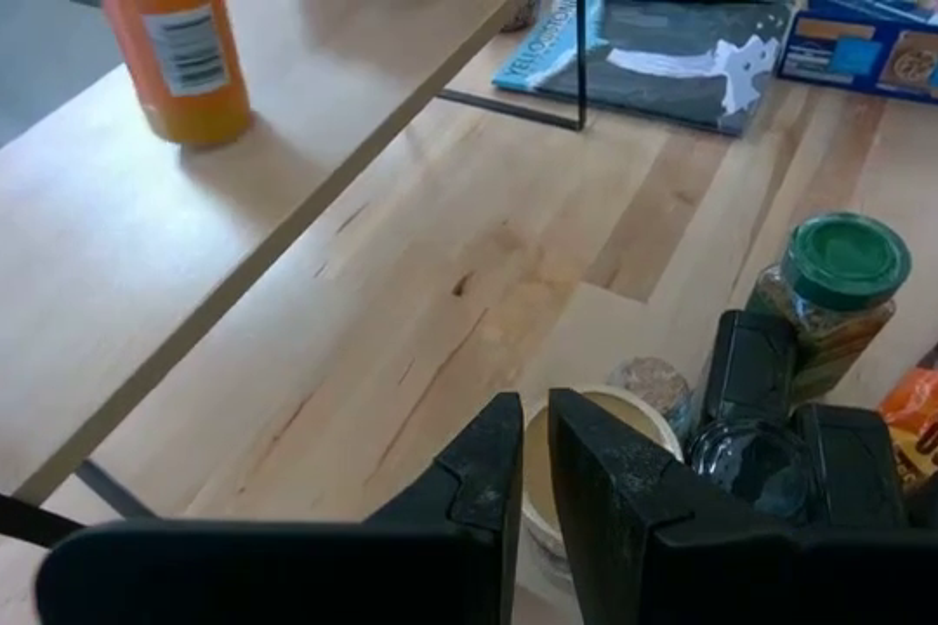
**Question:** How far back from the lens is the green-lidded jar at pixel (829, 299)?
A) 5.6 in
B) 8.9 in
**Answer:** B

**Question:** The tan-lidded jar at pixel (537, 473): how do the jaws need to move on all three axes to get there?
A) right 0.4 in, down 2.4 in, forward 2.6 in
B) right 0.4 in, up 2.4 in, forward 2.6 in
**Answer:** A

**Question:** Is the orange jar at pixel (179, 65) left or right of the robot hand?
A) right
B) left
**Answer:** B

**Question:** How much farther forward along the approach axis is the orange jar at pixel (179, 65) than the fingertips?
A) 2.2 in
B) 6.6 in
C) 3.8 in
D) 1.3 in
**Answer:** B

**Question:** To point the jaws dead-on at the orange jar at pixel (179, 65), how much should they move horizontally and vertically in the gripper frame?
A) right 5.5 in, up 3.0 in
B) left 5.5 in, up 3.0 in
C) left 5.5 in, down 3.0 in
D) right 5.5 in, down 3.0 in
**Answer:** B

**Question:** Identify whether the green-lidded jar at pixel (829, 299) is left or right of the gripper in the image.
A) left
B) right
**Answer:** B

